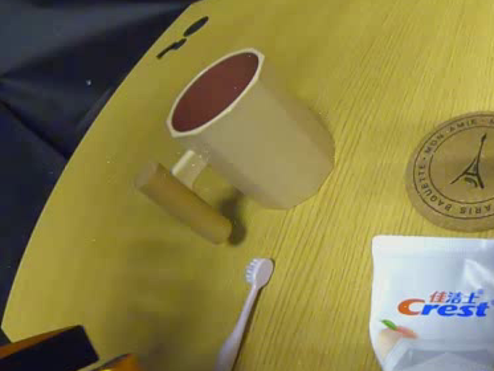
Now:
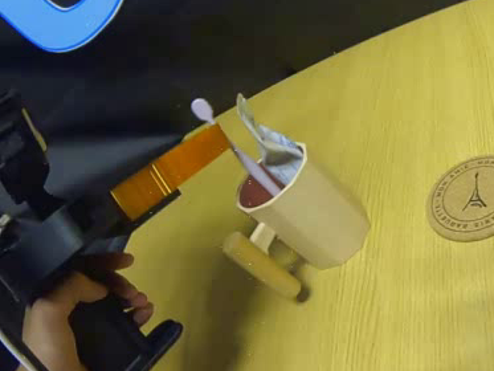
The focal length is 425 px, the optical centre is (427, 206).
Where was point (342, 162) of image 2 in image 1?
[330, 69]
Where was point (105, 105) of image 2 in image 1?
out of view
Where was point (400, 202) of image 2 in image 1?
[379, 149]
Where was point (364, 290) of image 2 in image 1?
[303, 257]
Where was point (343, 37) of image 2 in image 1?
out of view
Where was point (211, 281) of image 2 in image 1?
hidden
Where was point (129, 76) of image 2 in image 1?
out of view
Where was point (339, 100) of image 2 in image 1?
out of view
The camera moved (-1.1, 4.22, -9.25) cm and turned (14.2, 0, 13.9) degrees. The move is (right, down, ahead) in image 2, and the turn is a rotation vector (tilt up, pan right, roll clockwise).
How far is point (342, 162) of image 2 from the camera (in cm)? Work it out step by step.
In image 1: (330, 69)
Lens distortion: too large to triangulate
Depth by eye ≈ 48.6 cm
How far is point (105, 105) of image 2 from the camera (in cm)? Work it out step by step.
In image 1: out of view, so can't triangulate
Depth by eye ≈ 64.7 cm
